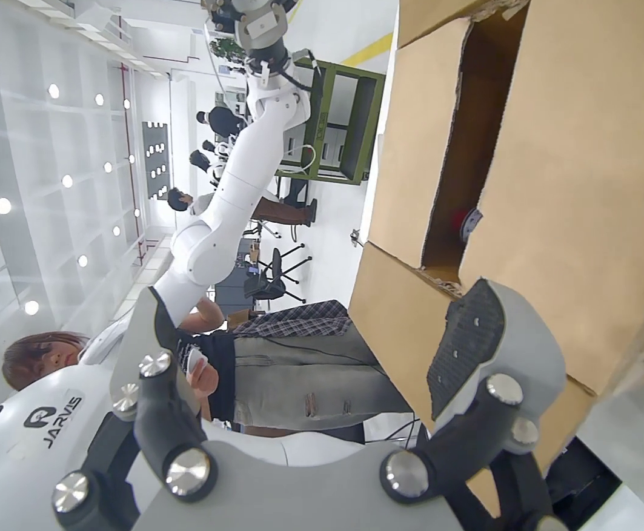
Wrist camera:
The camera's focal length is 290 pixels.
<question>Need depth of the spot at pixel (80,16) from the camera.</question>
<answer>4.064 m, roughly.</answer>
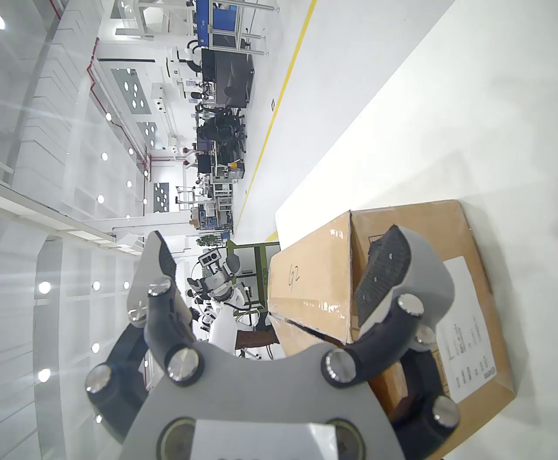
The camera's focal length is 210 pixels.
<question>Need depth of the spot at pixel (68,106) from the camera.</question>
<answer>3.752 m, roughly.</answer>
